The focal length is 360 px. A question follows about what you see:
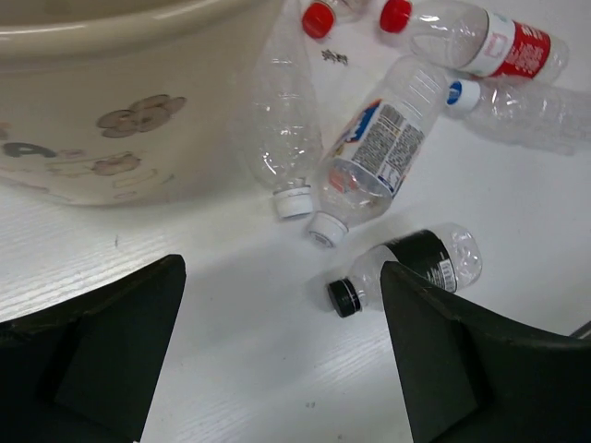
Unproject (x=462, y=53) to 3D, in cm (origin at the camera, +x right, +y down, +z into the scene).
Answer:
(18.2, -18.6, 39.1)

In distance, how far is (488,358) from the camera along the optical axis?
6.6 centimetres

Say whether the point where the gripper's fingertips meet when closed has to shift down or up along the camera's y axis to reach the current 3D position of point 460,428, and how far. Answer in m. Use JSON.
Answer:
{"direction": "down", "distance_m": 0.028}

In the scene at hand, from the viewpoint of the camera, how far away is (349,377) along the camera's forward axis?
0.33m

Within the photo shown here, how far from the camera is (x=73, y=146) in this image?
13.5 centimetres

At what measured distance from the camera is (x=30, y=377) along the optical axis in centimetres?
6.5

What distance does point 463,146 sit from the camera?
1.365ft

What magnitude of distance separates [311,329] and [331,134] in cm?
18.8

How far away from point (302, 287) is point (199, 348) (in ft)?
0.33

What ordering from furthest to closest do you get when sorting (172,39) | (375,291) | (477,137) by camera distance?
1. (477,137)
2. (375,291)
3. (172,39)

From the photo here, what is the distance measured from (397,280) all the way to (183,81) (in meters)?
0.10

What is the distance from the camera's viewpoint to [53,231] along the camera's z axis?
0.881ft

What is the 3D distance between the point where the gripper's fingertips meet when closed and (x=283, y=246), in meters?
0.18

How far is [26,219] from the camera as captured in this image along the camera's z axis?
264 mm

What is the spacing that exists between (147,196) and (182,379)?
14.9 centimetres

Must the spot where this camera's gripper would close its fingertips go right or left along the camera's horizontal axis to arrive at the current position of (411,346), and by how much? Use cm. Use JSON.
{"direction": "right", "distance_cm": 4.1}

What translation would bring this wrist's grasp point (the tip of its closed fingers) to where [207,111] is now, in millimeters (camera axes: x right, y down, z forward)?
(-36, -71, 25)

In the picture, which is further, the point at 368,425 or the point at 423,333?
the point at 368,425

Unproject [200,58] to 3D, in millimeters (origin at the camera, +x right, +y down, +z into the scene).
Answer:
(-30, -52, 113)

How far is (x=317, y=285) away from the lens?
331mm

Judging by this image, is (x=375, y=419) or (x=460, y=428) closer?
(x=460, y=428)

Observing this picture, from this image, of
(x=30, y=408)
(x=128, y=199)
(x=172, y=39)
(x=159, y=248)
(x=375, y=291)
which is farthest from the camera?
(x=375, y=291)

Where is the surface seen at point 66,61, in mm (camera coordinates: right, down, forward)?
(-53, -38, 83)

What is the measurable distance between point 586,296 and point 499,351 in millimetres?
507

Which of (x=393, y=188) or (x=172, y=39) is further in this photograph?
(x=393, y=188)

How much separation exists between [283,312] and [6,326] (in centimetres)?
25.3

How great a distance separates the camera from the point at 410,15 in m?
0.36
